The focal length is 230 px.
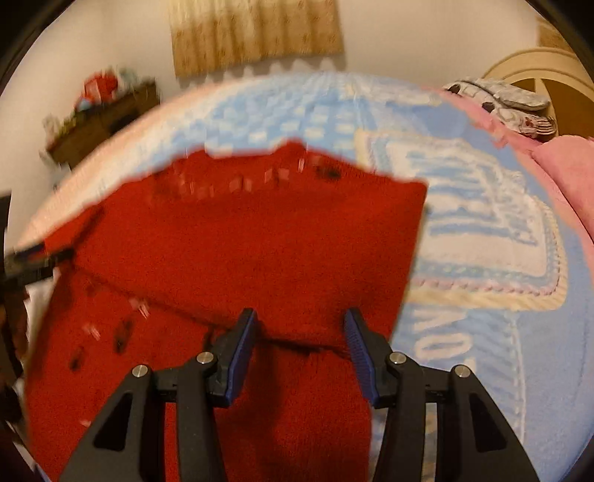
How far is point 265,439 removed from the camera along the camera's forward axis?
0.085 m

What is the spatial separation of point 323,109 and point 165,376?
1.538ft

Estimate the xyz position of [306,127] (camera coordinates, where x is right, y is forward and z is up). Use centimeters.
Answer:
(1.1, 31.4, 19.8)

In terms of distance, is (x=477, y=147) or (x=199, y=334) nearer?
(x=199, y=334)

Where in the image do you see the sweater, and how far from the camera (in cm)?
(260, 241), 16.1 cm

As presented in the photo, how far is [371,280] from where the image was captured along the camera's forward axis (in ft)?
0.425

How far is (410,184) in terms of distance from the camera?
185mm

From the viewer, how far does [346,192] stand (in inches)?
7.47

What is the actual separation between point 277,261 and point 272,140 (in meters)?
0.221

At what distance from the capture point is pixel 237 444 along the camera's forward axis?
0.275ft

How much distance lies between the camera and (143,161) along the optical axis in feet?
1.075

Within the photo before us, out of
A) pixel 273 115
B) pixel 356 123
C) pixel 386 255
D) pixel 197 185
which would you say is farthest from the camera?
pixel 273 115

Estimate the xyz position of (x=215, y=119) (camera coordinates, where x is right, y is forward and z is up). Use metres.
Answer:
(-0.185, 0.414, 0.299)

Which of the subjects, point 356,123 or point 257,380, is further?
point 356,123

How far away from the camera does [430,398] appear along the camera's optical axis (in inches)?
2.40

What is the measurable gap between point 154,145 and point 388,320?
0.519 m

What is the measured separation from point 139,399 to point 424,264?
0.187 meters

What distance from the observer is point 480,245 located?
0.517 feet
